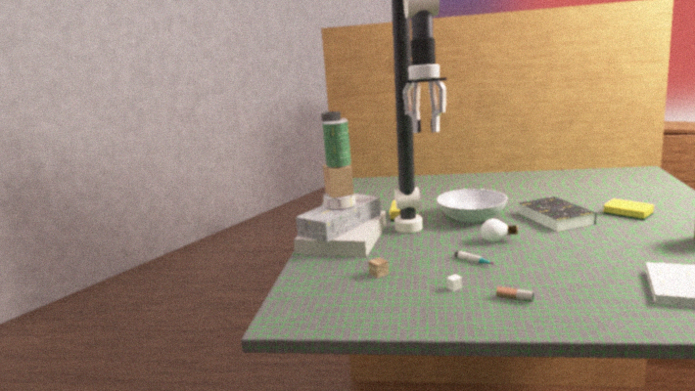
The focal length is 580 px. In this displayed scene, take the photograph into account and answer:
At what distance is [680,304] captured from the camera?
1.106 metres

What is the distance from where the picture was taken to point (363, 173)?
2203 mm

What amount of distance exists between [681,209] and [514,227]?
0.517 meters

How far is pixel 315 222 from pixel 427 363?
3.947 feet

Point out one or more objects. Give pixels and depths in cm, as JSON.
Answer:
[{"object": "sponge", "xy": [628, 209], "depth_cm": 156.7}, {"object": "box", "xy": [337, 220], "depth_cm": 147.1}]

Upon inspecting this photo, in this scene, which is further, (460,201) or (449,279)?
(460,201)

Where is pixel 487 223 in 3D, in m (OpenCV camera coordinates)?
(0.354, 0.070, 1.467)

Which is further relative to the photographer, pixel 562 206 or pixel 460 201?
pixel 460 201

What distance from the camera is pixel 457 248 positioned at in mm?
1459

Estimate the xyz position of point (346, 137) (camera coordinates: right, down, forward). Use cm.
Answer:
(-0.4, -14.9, 148.4)

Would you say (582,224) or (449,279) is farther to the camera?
(582,224)

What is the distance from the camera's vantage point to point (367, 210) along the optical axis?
157.2 centimetres

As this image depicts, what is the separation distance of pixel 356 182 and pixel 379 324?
1070 mm

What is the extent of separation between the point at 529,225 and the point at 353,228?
0.477 metres

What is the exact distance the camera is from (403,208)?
62.43 inches

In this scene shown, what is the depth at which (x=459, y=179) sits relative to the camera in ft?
6.825

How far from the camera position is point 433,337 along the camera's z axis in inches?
41.76

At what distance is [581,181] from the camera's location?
76.41 inches
